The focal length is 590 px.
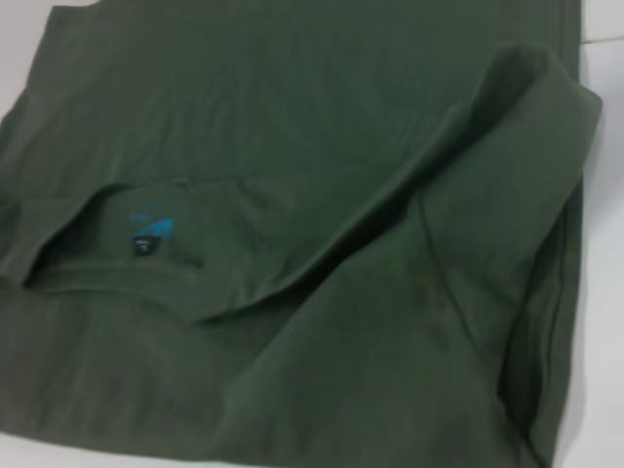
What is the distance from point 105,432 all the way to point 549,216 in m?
0.27

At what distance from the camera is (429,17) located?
39.2 centimetres

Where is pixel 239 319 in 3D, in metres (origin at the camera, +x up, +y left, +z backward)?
(-0.048, 0.045, -0.338)

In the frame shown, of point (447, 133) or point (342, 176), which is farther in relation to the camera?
point (342, 176)

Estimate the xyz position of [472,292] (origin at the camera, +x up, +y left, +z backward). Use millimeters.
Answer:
(-26, -71, -274)

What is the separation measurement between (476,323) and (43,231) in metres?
0.35

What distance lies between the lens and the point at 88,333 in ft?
1.27

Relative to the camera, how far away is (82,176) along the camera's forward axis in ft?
1.56

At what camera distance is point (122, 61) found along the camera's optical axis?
1.763 ft

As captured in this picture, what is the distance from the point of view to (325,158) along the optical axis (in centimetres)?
37.2

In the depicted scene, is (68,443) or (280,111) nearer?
(68,443)

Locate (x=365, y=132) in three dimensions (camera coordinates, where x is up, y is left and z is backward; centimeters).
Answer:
(6.5, -2.9, -36.8)

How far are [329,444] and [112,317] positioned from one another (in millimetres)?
182

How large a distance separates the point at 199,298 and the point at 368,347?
123 millimetres

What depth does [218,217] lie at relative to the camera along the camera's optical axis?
0.39 m

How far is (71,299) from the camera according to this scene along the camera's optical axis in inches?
16.12

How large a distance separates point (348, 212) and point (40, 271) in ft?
0.80

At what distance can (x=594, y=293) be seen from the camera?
26.1cm

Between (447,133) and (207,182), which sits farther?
(207,182)

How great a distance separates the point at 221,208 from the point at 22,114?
0.968 ft

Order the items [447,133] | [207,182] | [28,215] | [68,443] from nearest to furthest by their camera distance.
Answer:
[447,133] < [68,443] < [207,182] < [28,215]

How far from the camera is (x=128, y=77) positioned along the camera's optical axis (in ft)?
1.71

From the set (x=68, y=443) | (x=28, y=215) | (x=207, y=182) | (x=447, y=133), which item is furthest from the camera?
(x=28, y=215)
